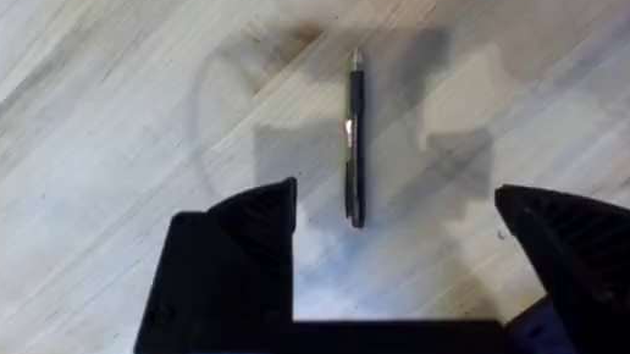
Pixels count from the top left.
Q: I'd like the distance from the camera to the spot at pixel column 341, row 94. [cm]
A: 35.9cm
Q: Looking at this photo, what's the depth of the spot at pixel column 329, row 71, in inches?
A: 14.0in
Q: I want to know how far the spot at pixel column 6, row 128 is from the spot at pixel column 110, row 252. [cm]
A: 13.7cm
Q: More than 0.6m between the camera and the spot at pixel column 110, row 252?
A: no
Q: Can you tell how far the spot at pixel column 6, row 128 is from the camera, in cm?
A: 36.8cm
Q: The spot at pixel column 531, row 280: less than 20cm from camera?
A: no
